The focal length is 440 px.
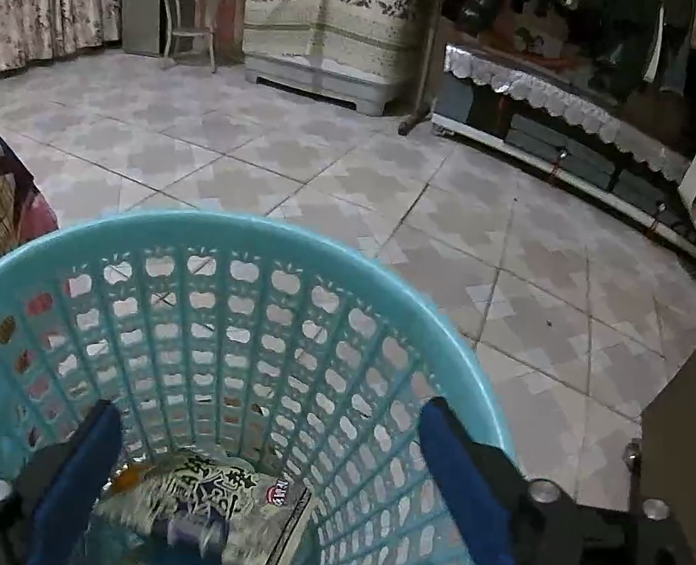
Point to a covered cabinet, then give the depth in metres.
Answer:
(331,7), 1.609 metres

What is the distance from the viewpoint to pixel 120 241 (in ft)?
0.667

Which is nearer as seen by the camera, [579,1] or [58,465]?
[58,465]

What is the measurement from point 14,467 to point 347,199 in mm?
1163

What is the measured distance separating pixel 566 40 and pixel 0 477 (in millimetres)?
2252

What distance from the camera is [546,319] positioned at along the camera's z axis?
1.041m

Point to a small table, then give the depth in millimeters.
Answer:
(196,0), 2111 millimeters

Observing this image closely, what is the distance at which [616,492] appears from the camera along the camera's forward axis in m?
0.696

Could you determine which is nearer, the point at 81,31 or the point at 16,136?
the point at 16,136

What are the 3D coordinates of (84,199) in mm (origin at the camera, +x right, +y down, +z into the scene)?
(-717, -233, 1036)

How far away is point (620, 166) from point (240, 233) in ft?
6.178

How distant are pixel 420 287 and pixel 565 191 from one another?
112.1 cm

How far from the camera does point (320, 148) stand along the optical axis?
1.505m

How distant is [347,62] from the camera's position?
174.3cm

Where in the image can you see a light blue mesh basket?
(196, 256)

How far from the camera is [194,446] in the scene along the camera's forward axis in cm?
32.3

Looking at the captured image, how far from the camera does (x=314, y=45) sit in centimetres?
173.9

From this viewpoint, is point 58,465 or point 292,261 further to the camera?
point 292,261

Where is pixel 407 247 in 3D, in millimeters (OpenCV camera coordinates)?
(157, -91, 1142)

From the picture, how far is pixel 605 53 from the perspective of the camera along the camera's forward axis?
1.258m
